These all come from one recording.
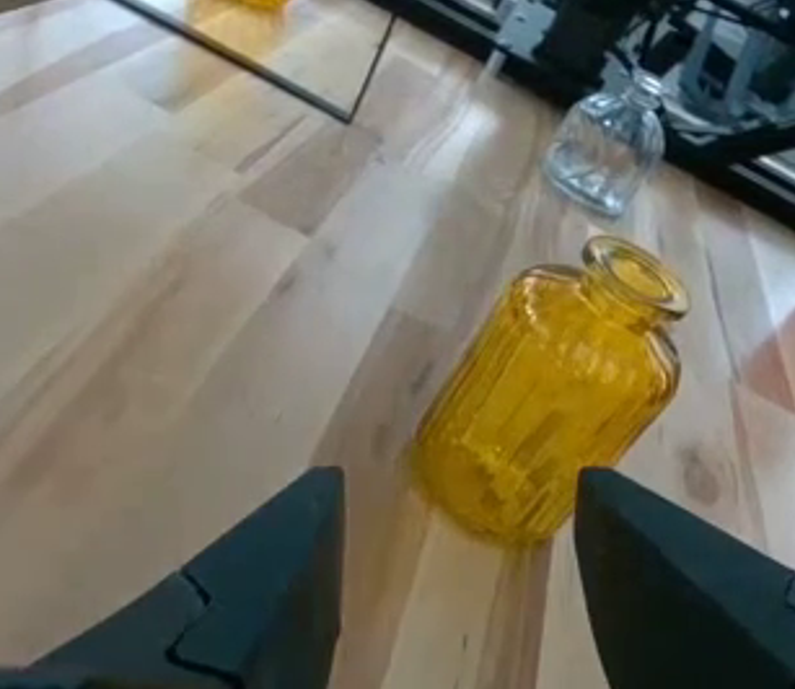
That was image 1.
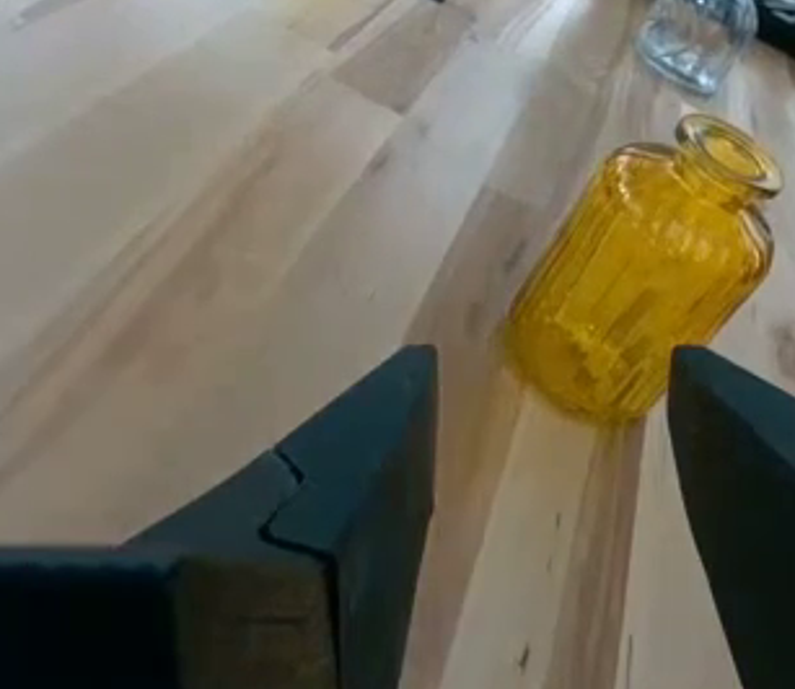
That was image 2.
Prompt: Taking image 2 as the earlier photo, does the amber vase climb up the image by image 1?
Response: no

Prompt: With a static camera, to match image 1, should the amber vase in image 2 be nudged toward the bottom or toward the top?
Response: toward the bottom

